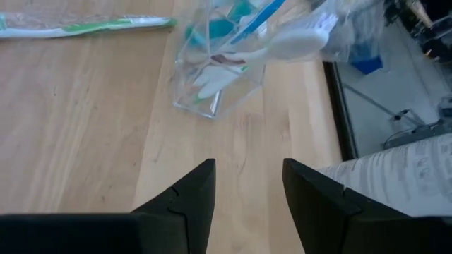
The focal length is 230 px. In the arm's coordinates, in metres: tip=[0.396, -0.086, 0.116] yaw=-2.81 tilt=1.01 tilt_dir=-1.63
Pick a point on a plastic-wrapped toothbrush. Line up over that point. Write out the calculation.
Plastic-wrapped toothbrush: pixel (21, 25)
Spot straight below the gripper: (169, 208)
Error right in the image ≈ -0.147 m
Error up in the image ≈ 0.124 m
Image right, in the arm's axes = (cos(yaw), sin(yaw)) = (cos(-2.81), sin(-2.81)) = (-0.946, -0.326)
Image up, in the arm's axes = (-sin(yaw), cos(yaw)) = (0.326, -0.946)
Move = error right × image right + error up × image up = -0.147 × (-0.946, -0.326) + 0.124 × (0.326, -0.946) = (0.179, -0.069) m
New position = tip + move = (0.396, -0.086) + (0.179, -0.069) = (0.575, -0.155) m
Distance to move = √(0.179² + (-0.069)²) = 0.192 m
Lined up already (within 0.02 m)? 0.192 ≥ 0.02, so no
